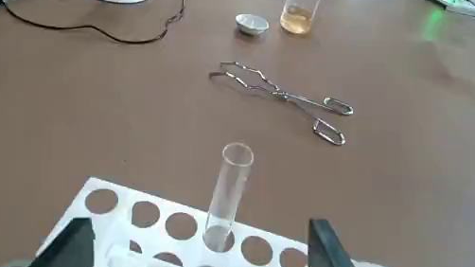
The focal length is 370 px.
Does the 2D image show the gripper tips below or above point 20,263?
The gripper tips appear above point 20,263 in the 2D image.

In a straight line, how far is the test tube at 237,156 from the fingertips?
6.7 cm, roughly.

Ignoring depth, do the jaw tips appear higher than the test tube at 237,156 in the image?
No.

